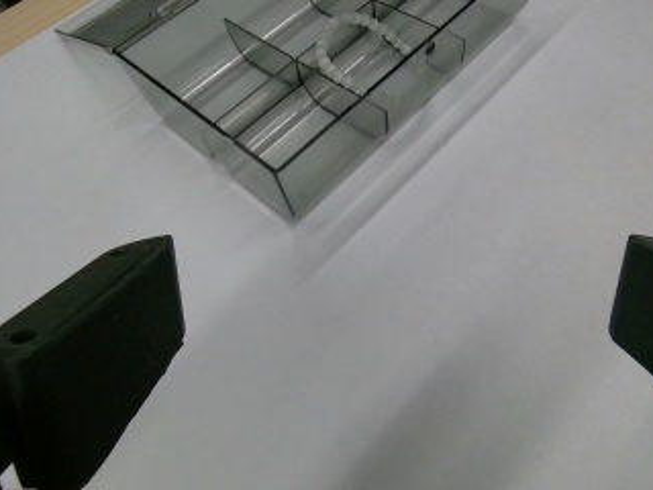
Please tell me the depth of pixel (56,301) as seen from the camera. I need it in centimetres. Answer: 7.1 cm.
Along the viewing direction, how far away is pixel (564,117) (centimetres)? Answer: 20.7 cm.
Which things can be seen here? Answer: Transparent divided container, beaded bracelet, two gripper fingers
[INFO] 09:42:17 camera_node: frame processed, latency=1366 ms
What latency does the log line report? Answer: 1366 ms
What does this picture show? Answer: A clear grey divided container with a string of pale beads in it sits on a white surface, with two dark gripper fingers in the foreground.
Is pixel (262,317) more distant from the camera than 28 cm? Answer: No.
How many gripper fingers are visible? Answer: There are two gripper fingers.
